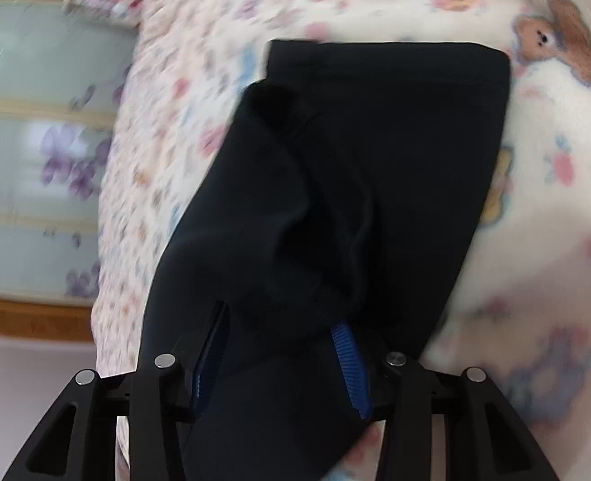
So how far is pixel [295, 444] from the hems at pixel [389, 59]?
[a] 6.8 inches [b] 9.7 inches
[a]
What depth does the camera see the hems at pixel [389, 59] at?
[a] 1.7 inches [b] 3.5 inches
[b]
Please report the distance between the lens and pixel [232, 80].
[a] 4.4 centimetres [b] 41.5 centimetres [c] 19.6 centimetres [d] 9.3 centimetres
[c]
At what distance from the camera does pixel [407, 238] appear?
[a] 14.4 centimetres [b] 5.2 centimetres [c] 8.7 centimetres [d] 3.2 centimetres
[c]
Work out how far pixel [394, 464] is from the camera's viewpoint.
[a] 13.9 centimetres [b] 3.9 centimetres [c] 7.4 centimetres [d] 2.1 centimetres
[b]
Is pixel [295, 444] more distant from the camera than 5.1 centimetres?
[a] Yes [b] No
[a]
